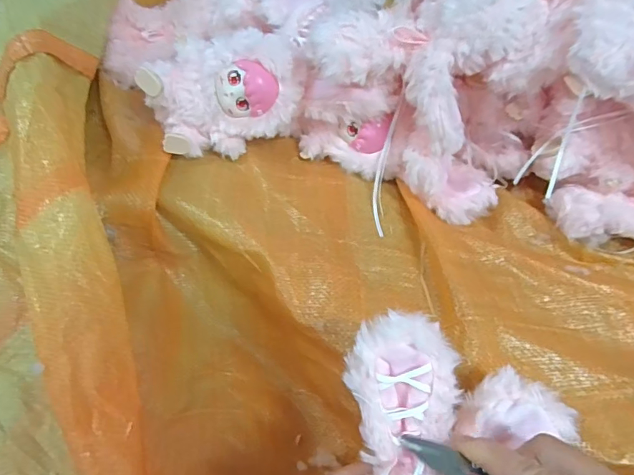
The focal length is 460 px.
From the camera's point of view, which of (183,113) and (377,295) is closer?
(377,295)

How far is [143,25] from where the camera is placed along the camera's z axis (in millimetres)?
497

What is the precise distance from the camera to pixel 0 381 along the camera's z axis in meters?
0.359

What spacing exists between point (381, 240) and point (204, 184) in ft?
0.564

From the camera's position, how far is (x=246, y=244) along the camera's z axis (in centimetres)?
38.4

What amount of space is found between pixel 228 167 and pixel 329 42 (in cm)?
15.1

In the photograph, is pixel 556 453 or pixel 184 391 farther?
pixel 184 391

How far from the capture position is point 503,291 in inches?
14.47

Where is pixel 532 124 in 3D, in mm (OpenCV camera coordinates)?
(206, -108, 459)

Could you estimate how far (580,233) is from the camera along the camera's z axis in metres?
0.397

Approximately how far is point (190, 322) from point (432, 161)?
0.879ft

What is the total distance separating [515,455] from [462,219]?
0.217 metres

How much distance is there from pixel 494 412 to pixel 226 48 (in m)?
0.351

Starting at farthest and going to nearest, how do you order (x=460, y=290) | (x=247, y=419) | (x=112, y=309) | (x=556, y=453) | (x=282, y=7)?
(x=282, y=7) > (x=247, y=419) > (x=460, y=290) > (x=112, y=309) > (x=556, y=453)

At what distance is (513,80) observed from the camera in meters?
0.360

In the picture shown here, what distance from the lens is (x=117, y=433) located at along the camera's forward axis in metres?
0.291

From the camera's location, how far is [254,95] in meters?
0.412

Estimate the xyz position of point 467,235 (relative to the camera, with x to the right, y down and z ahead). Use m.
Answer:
(0.123, -0.001, 0.391)

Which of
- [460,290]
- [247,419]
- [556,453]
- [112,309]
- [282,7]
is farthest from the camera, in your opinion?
[282,7]

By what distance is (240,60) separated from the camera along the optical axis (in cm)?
40.1

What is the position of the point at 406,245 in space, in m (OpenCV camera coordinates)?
(0.078, 0.007, 0.410)

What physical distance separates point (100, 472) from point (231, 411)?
126 millimetres
